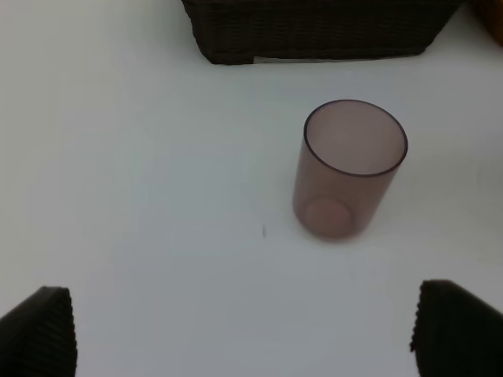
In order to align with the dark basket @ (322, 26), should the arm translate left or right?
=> right
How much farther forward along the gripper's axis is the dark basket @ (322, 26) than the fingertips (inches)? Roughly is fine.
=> 16 inches
